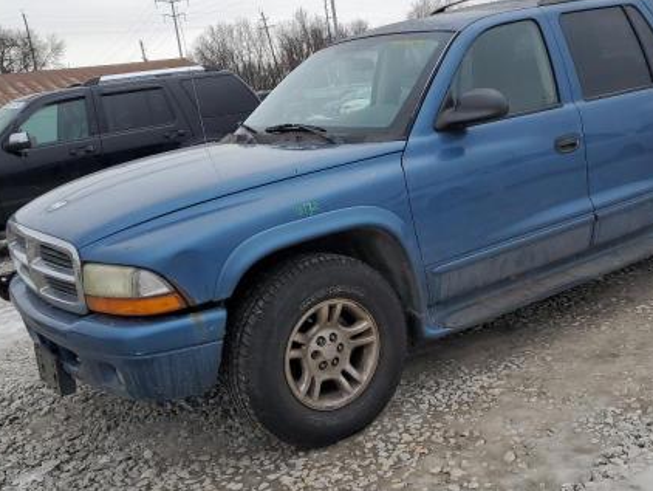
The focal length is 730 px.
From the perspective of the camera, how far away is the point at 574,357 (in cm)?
383

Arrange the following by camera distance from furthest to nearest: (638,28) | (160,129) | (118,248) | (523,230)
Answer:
(160,129) > (638,28) > (523,230) > (118,248)

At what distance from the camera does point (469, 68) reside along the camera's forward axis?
3.62 metres

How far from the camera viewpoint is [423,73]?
3557 millimetres

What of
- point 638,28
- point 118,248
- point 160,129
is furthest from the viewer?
point 160,129

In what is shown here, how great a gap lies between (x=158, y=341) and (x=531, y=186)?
1.99 metres

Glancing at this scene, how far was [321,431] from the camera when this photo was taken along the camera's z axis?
3146 mm

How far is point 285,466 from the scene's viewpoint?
3.15 metres

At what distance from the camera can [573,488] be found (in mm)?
2711

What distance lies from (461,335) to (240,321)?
1798 millimetres

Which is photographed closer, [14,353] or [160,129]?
[14,353]

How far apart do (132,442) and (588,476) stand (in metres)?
2.08

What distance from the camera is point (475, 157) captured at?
11.4 feet

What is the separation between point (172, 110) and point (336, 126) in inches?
208

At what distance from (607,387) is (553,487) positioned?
2.87 feet

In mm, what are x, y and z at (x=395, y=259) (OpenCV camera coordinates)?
(320, 64, 3372)

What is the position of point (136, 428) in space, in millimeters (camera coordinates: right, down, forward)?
(-926, 895, 3687)

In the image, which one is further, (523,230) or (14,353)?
(14,353)

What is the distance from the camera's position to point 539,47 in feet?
12.8

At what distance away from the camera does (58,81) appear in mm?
40900

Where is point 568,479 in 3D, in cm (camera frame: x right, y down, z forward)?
(93, 90, 278)

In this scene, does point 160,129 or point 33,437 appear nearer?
point 33,437

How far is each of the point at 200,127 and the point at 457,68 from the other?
5.44 metres
